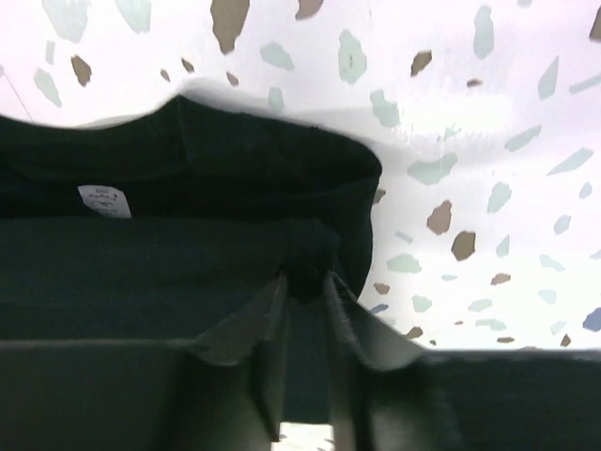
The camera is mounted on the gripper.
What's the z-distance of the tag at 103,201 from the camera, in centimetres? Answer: 20.3 cm
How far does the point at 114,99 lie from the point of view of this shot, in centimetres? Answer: 16.9 cm
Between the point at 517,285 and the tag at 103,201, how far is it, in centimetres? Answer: 23.9 cm
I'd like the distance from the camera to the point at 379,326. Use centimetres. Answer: 8.8 cm
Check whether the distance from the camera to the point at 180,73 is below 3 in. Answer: Nope
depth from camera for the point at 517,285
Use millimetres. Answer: 211 mm
